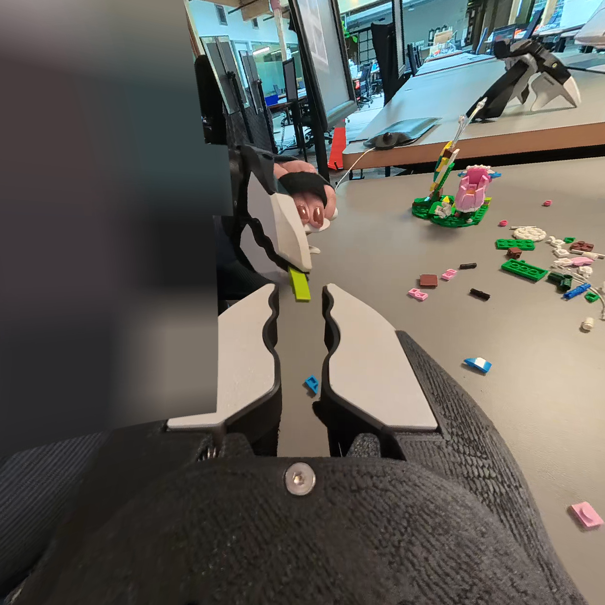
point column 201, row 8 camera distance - 483 centimetres
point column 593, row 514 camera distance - 12 centimetres
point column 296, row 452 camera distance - 17 centimetres
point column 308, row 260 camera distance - 16 centimetres
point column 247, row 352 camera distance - 8 centimetres
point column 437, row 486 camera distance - 5 centimetres
